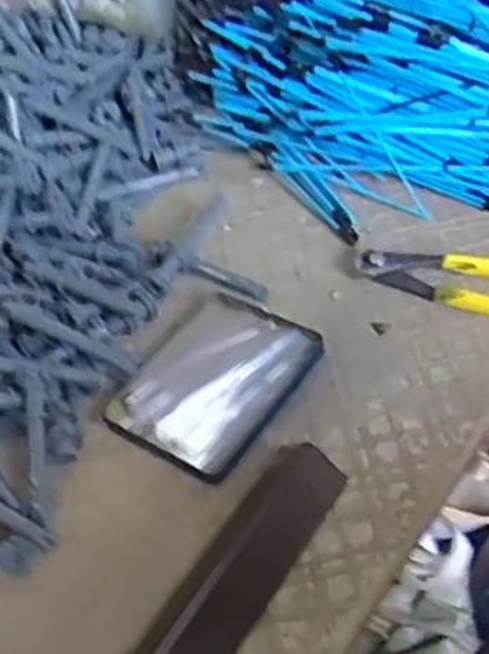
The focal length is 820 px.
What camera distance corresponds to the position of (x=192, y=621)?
42.3 cm

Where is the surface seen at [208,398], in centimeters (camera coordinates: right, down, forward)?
(-2.5, 4.9, 55.8)

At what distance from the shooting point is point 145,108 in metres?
0.720

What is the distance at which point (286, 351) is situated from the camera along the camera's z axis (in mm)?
545

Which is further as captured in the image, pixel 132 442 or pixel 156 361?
pixel 156 361

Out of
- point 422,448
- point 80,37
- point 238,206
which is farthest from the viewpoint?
point 80,37

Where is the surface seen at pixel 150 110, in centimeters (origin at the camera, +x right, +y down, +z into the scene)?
(-8.0, -18.5, 73.3)

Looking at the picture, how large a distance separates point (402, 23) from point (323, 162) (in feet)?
0.373

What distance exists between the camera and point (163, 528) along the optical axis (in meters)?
0.471

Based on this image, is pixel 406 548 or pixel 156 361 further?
pixel 156 361

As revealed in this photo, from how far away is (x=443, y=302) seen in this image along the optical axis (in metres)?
0.556

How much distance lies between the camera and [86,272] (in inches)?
23.01

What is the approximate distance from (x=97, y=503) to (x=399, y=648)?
2.114 feet

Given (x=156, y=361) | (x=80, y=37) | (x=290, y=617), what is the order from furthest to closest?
(x=80, y=37) > (x=156, y=361) > (x=290, y=617)

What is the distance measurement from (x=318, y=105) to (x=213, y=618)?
41.1cm

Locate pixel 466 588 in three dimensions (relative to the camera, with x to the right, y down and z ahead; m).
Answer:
(0.278, 0.326, 0.984)

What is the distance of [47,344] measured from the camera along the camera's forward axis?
0.554 m

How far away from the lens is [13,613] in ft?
1.489

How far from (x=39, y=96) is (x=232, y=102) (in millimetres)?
152

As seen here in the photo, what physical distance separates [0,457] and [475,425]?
294 mm

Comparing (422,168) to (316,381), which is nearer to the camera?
(316,381)

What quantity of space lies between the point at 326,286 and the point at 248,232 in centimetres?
8.3

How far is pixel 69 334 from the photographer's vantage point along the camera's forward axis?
543mm
